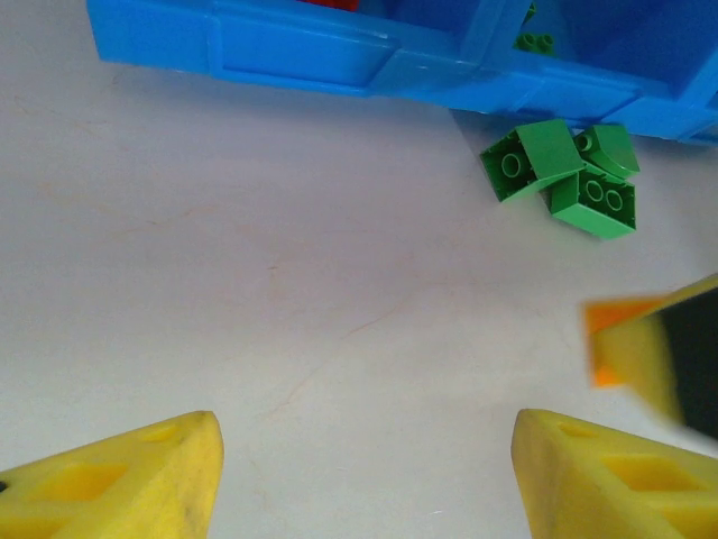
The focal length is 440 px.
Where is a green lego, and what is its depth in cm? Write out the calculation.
Position in the image: (536, 154)
Edges: (489, 176), (571, 140)
Span in the image = sqrt((571 - 489)**2 + (176 - 140)**2) = 90 px
Physical span ~ 4.8 cm
Distance from the camera = focal length * physical span / span in the image = 440 * 4.8 / 90 = 23.5 cm
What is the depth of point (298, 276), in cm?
19.8
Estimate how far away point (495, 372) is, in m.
0.225
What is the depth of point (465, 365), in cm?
21.9
